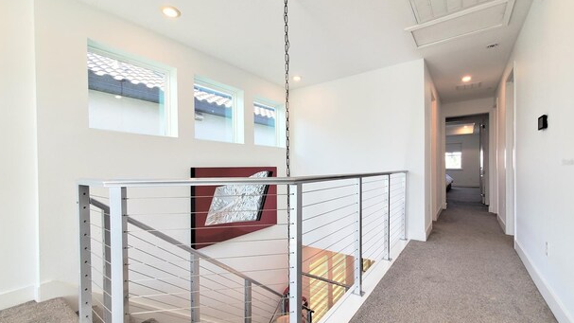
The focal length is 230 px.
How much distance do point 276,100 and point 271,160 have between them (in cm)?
110

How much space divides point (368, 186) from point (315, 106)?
1.67 meters

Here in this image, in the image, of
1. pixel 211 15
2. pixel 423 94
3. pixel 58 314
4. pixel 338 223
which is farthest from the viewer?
pixel 338 223

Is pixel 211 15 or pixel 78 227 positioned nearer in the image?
pixel 78 227

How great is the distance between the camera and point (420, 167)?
3.09m

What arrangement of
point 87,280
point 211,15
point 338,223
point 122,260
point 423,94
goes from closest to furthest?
point 122,260
point 87,280
point 211,15
point 423,94
point 338,223

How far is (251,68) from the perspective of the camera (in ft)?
11.5

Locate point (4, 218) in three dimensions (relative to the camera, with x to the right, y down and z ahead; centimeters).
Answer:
(-207, 41, 174)

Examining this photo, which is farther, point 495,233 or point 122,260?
point 495,233

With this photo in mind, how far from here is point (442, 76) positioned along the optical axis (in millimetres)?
3672

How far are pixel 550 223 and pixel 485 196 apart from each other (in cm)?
479

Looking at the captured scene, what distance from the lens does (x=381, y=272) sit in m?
2.15

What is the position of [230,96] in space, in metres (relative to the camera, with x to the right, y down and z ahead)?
(-0.87, -1.01, 3.60)

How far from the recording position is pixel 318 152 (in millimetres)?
4141

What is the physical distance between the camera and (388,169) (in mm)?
3400

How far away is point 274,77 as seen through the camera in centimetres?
385

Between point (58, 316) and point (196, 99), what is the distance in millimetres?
2437

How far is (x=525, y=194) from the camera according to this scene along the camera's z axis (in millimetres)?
2219

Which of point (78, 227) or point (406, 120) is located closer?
point (78, 227)

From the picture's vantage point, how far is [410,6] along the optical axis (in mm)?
2060

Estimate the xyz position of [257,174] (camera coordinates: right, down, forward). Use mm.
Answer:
(-466, 209, 3742)

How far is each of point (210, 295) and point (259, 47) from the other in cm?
329

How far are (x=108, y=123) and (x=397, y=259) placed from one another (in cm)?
327
